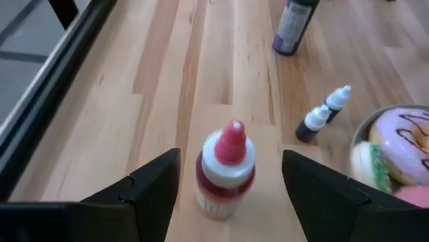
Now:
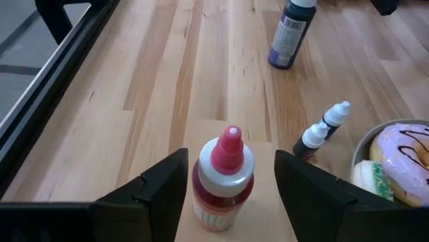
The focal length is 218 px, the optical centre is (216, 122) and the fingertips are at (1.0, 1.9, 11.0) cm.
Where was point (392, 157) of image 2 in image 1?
[390, 139]
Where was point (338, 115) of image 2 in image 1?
[340, 99]
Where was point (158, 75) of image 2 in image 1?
[165, 60]
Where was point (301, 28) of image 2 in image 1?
[306, 14]
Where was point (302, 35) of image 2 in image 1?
[307, 22]
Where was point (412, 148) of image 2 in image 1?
[409, 131]
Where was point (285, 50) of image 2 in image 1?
[290, 36]
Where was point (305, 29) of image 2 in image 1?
[311, 15]
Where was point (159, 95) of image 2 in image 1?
[166, 80]
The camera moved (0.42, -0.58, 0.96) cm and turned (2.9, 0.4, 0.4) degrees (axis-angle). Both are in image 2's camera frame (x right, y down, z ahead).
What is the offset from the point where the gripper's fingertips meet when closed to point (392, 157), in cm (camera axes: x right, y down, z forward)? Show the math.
In image 1: (390, 139)
Lens distortion: small
Without the rotation = (390, 139) rotated by (-2.9, -0.4, -0.4) degrees = (389, 149)
Disparity in y = 149 - 157 = -8 px, too small to triangulate
Depth ~ 18.4 cm
Right of the camera ~ 15.1 cm
Down from the camera ~ 3.0 cm
Offset = (right, down, depth) - fingertips = (15.1, 3.0, 18.4) - (1.0, 1.9, 11.0) = (14.1, 1.1, 7.4) cm
Would the fingertips close on that exact spot? no
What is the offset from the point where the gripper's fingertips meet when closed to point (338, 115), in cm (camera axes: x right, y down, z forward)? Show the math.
In image 1: (340, 99)
Lens distortion: small
Without the rotation = (340, 99) rotated by (-2.9, -0.4, -0.4) degrees = (337, 109)
Disparity in y = 109 - 115 = -6 px, too small to triangulate
Depth ~ 19.8 cm
Right of the camera = (x - centre x) * depth / focal length = (338 - 216) * 19.8 / 218 = 11.1 cm
Down from the camera = (y - centre y) * depth / focal length = (115 - 122) * 19.8 / 218 = -0.6 cm
Offset = (right, down, depth) - fingertips = (11.1, -0.6, 19.8) - (1.0, 1.9, 11.0) = (10.1, -2.5, 8.8) cm
Would the fingertips close on that exact spot? no
